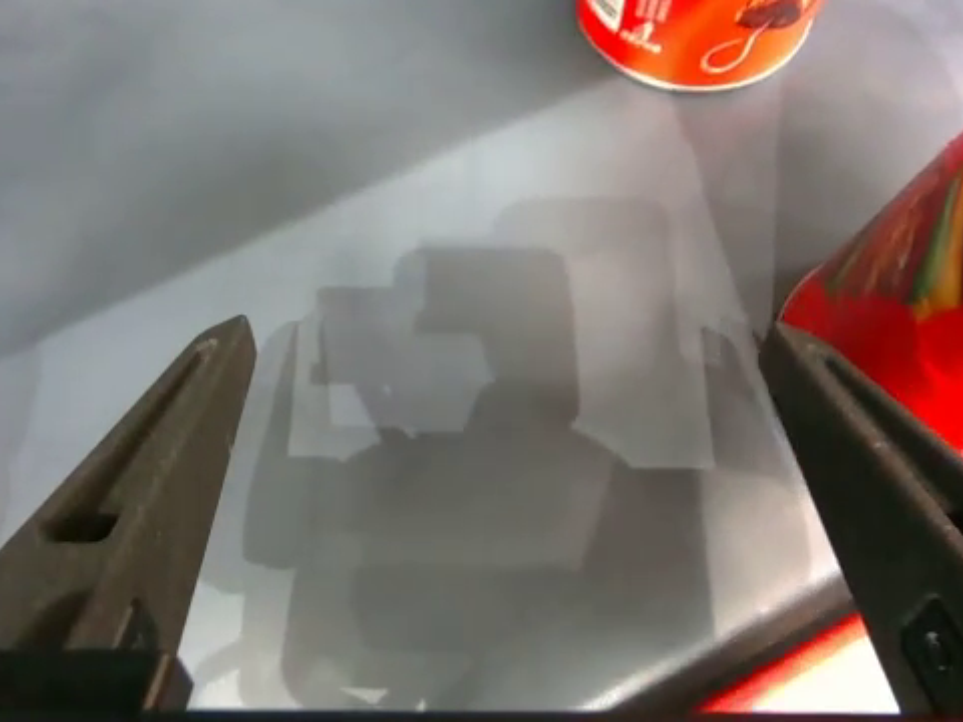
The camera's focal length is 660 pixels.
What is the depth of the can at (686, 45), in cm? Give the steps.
Actual span ≈ 5.3 cm
Opposite edges: (592, 45), (801, 45)
Span in pixels = 801 - 592 = 209 px
Depth = focal length * actual span / span in pixels = 660 * 5.3 / 209 = 16.7 cm
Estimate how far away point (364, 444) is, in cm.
14.7
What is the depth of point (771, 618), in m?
0.129
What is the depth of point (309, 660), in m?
0.133
